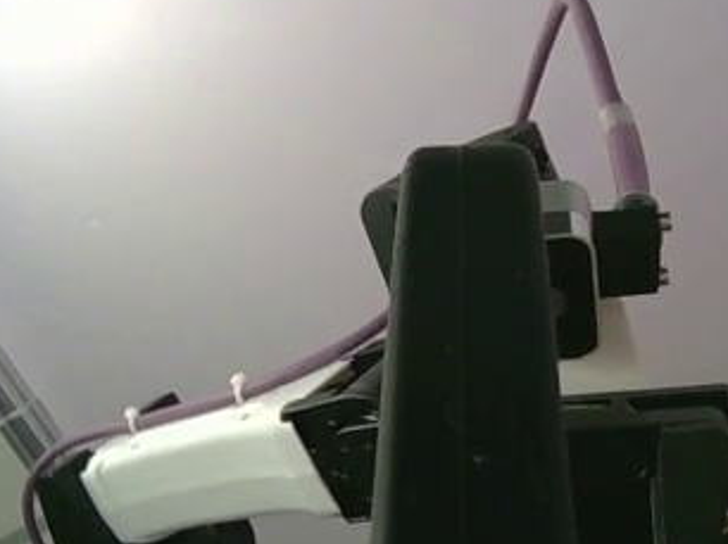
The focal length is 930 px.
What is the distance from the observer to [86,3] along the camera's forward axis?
82.4 cm

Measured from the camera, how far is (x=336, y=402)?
0.374 m

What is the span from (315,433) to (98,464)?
17.3cm

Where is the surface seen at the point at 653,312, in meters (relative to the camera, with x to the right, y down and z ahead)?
(0.249, 0.035, 0.778)

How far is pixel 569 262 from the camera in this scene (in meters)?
0.216

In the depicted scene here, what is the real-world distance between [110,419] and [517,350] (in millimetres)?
864

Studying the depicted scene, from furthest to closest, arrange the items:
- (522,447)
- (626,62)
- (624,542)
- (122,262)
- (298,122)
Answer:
1. (122,262)
2. (298,122)
3. (626,62)
4. (624,542)
5. (522,447)

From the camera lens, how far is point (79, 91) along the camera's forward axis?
83.9 centimetres

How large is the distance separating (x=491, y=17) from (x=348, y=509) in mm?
492

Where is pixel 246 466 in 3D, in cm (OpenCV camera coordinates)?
(-5.4, 9.1, 44.0)

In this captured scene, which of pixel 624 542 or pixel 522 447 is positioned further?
pixel 624 542

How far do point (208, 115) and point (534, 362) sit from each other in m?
0.773

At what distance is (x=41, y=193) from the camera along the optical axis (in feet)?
2.832

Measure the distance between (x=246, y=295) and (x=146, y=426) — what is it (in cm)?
32.3

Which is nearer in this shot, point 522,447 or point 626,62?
point 522,447

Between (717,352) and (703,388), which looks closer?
(703,388)

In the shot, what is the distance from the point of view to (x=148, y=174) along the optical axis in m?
0.840

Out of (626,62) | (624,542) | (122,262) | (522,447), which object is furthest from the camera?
(122,262)

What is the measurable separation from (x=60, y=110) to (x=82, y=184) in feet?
0.213

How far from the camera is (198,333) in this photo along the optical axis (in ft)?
2.820

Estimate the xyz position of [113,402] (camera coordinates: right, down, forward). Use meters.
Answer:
(-0.229, 0.122, 0.890)

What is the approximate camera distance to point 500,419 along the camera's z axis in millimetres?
71

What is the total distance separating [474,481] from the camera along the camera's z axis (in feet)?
0.220
